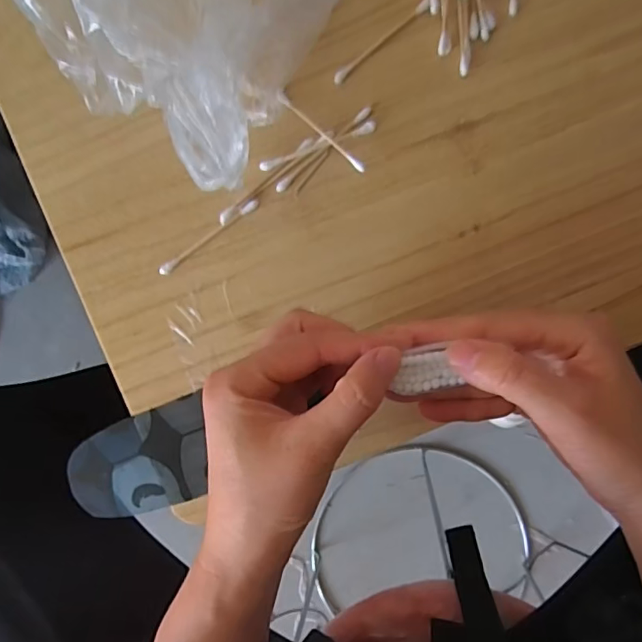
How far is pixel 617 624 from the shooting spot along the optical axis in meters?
0.215

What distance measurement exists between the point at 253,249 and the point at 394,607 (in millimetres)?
297

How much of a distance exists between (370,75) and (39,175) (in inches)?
8.31

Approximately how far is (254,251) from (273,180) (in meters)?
0.044

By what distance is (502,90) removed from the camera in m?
0.296

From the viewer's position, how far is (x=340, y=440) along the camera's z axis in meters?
0.204

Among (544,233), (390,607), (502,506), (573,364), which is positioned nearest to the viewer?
(573,364)

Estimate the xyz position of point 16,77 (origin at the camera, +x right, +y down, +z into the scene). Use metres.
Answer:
(-0.186, -0.149, 0.336)

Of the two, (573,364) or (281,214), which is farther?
(281,214)

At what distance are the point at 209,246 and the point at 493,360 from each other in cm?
18.9

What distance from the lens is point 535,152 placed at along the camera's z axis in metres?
0.290

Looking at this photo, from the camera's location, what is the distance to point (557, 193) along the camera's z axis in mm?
289

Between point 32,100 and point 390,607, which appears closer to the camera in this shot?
point 32,100

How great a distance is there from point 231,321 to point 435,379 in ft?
0.460

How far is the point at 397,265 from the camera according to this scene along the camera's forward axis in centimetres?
30.1

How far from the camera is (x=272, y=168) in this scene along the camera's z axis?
1.012 feet

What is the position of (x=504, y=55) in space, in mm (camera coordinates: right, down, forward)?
(108, -155, 296)

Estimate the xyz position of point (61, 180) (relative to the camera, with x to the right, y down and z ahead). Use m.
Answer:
(-0.158, -0.085, 0.329)

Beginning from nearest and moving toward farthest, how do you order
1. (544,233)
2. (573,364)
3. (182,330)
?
(573,364) → (544,233) → (182,330)

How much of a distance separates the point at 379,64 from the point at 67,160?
19.8cm

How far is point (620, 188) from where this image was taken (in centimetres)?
28.5

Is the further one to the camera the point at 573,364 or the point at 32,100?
the point at 32,100

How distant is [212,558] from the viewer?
213 mm
